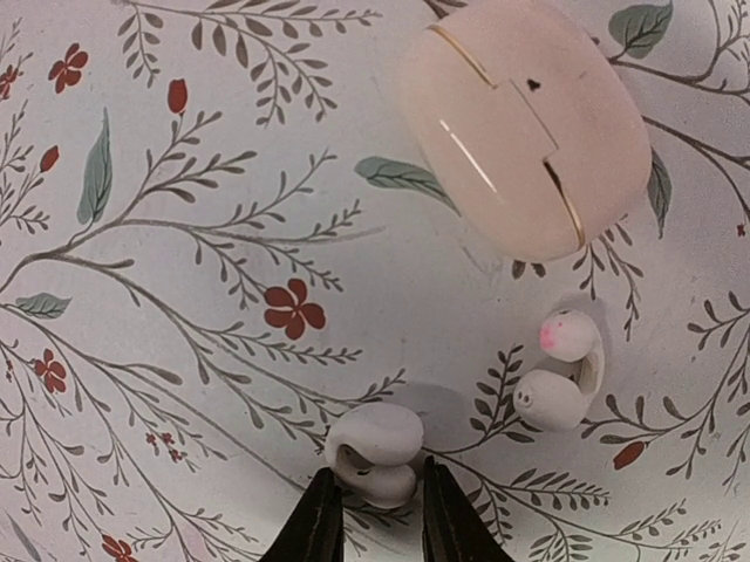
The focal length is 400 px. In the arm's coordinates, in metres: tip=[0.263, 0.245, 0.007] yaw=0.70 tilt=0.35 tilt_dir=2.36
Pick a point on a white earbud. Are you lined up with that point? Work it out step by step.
White earbud: at (551, 401)
Where the gripper would land: (381, 482)
Offset right in the picture ≈ 0.038 m
Offset up in the picture ≈ 0.026 m
Picture right, in the arm's axes = (cos(yaw), sin(yaw)) = (cos(0.70), sin(0.70)) = (0.765, 0.644)
Picture up, in the arm's axes = (-sin(yaw), cos(yaw)) = (-0.644, 0.765)
Move = offset right · picture right + offset up · picture up = 0.038 · (0.765, 0.644) + 0.026 · (-0.644, 0.765) = (0.012, 0.044) m
Goal = tip + move = (0.263, 0.245) + (0.012, 0.044) = (0.275, 0.289) m
Length of the move = √(0.012² + 0.044²) = 0.046 m
Lined up (within 0.02 m)? 0.046 ≥ 0.02, so no
